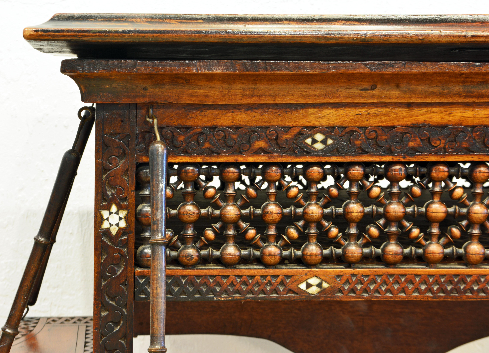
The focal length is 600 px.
Judging from the image, how far is the brass hook seen at (153, 121) from the six pointed star inlay seen at (113, 219)? Give it in metres.
Answer:
approx. 0.107 m
what depth is the spot at (109, 93) at
Give it in metres.
Answer:
approx. 0.601 m
Depth reading at the brass hook seen at (153, 121)? Give it in metres.
Answer:
approx. 0.606 m
The spot at (455, 279) to the diamond shaped inlay seen at (313, 285), how far? Give it in metres.
Answer:
approx. 0.154 m
Tell me how far into the scene the six pointed star inlay seen at (113, 219) sits, measured from the camera. Give it in metres.
Answer:
approx. 0.612 m
What depth does the camera see the spot at (318, 132) at? Give it in metres.
Answer:
approx. 0.627 m
How far into the scene is the diamond shaped inlay seen at (313, 285), counting from the camera? Give it in metres.
Answer:
approx. 0.636 m
